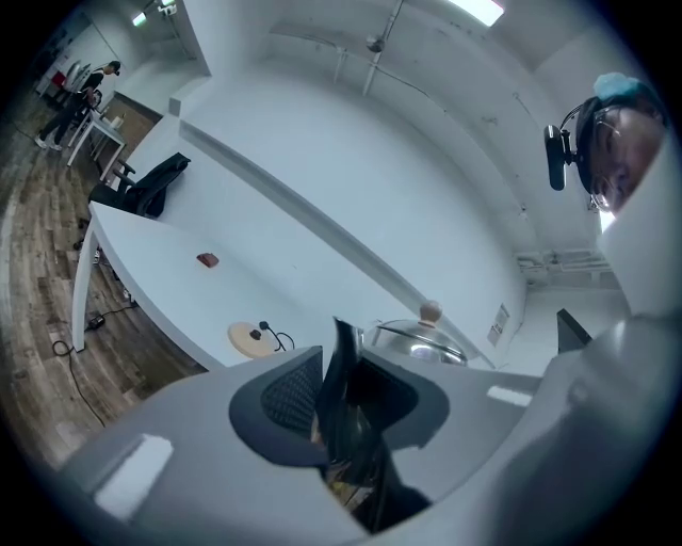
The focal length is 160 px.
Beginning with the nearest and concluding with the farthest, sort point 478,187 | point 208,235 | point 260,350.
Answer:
1. point 260,350
2. point 208,235
3. point 478,187

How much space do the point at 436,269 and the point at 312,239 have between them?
1199 mm

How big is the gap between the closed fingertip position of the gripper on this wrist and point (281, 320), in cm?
74.8

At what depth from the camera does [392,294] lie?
4.864 feet

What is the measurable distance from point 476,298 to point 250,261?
2.421 metres

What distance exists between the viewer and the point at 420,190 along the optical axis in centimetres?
138.2

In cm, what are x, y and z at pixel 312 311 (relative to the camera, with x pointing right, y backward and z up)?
(-23.4, -137.6, -35.7)

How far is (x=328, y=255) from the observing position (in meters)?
1.384

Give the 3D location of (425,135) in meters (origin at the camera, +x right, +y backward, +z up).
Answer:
(0.993, -1.390, 1.560)

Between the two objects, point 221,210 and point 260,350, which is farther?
point 221,210

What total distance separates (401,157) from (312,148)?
33.97 inches

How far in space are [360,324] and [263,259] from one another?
104.6cm

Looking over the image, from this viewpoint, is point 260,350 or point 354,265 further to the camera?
point 354,265

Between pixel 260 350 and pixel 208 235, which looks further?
pixel 208 235

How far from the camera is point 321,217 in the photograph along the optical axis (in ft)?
4.387

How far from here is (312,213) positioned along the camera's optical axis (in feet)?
4.422

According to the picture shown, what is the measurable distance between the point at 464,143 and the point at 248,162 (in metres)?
2.156

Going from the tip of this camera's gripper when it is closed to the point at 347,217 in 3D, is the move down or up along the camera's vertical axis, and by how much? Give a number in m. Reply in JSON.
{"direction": "up", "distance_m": 0.497}

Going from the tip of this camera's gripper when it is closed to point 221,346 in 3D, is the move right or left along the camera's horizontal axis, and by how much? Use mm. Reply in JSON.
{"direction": "left", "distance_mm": 310}

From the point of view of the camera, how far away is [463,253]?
4.865ft

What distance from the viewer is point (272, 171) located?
3.809 ft

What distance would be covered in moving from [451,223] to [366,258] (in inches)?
39.75

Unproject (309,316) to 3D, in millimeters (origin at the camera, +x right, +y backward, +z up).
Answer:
(-262, -1373, -396)

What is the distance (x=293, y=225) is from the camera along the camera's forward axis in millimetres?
1332

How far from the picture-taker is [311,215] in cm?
135.3

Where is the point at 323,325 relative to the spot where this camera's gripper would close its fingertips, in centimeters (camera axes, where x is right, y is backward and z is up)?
(-15.1, -128.4, -43.6)

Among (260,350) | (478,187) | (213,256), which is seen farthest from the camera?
(478,187)
